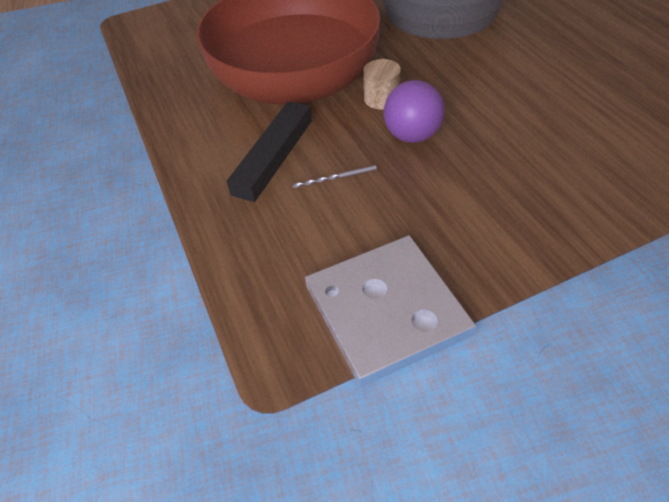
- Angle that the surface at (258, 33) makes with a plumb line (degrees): 90°
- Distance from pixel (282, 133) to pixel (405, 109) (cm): 8.0 cm
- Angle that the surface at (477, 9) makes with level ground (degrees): 80°
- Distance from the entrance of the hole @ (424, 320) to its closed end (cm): 0.6 cm
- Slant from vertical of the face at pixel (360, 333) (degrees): 90°
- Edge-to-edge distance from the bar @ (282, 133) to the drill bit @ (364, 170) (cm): 1.6 cm
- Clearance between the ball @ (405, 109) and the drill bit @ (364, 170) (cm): 2.4 cm
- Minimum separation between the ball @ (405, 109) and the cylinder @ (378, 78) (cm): 1.5 cm
